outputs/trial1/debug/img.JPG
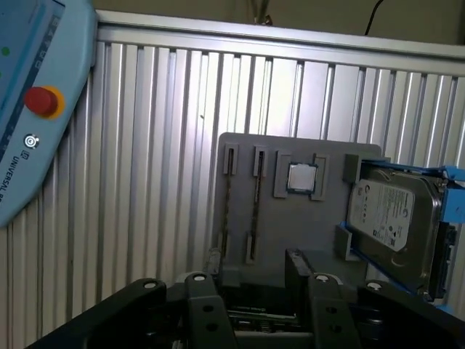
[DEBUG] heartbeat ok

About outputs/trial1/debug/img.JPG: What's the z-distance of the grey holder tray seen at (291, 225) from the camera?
Somewhere near 37.1 centimeters.
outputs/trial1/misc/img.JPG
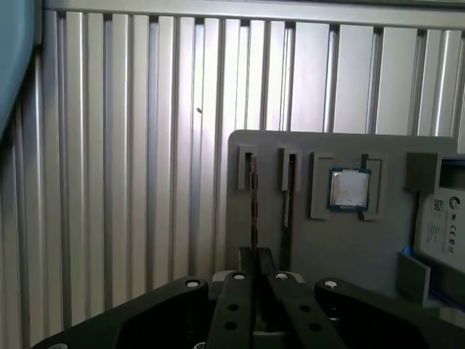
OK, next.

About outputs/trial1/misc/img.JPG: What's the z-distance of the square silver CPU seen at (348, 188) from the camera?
24.4 centimeters from the camera.
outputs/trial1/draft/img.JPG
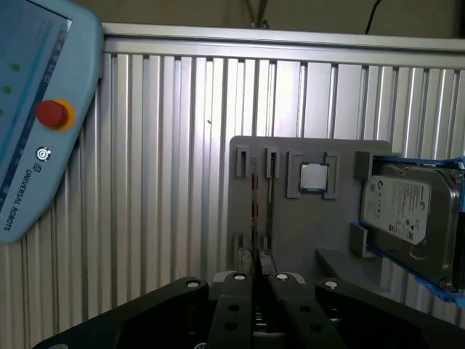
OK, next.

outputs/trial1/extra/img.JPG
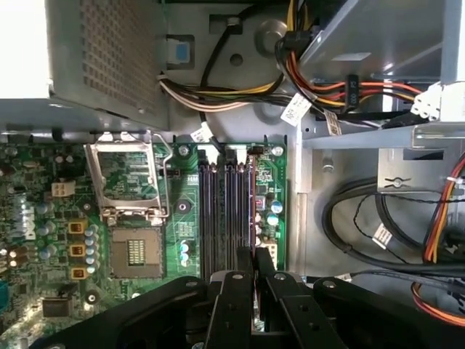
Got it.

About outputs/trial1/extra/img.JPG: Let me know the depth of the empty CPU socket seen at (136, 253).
22.7 centimeters or so.
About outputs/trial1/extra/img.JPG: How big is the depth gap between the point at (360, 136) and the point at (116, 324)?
Something like 3.9 centimeters.
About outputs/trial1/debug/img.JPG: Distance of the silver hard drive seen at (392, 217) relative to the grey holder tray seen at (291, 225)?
Close to 12.7 centimeters.
